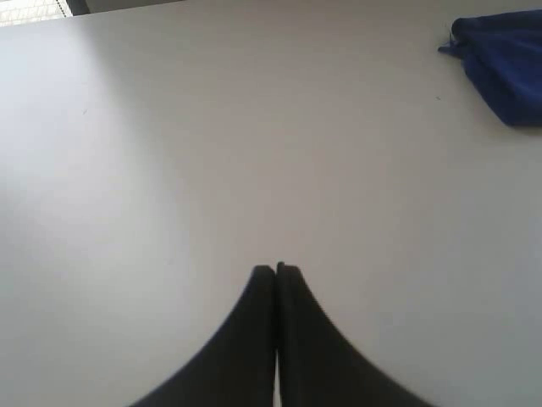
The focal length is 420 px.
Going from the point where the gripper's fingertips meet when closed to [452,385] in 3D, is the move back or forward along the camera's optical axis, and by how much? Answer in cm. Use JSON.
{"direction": "forward", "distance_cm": 8.6}

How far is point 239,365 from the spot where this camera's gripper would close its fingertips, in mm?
50

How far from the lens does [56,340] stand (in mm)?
250

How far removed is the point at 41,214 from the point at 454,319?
0.306 meters

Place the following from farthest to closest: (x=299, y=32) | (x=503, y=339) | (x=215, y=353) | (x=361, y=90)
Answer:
(x=299, y=32)
(x=361, y=90)
(x=503, y=339)
(x=215, y=353)

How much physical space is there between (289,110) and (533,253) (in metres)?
0.238

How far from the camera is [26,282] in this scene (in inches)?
11.27

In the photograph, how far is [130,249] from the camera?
11.69 inches

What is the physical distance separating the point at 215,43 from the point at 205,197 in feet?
0.964

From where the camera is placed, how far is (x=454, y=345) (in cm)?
22.0

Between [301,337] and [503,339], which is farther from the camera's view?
[503,339]

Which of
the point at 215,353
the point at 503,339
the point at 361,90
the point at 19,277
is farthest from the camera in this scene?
the point at 361,90

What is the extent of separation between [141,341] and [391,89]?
31.8 cm

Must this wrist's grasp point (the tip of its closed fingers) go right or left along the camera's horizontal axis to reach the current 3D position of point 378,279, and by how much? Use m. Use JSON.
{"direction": "right", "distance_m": 0.065}

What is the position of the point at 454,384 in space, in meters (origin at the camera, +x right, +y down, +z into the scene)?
(0.090, 0.097, 0.205)

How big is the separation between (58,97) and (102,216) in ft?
0.768

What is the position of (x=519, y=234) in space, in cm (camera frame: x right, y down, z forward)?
(15.8, 3.1, 26.7)

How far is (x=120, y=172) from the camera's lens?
1.203 feet

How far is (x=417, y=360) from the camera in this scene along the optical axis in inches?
8.50

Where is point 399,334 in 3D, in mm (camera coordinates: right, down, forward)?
(70, 81, 227)

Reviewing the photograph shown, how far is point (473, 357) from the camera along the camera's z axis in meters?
0.214

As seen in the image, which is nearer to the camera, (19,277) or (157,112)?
(19,277)

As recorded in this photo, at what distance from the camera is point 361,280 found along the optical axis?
256 mm

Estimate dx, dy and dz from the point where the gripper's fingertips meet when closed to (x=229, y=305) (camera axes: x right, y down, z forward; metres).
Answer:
(-0.026, 0.041, 0.133)

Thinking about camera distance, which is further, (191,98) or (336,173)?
(191,98)

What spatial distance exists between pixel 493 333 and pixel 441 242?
6.4cm

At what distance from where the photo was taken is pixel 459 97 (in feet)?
1.279
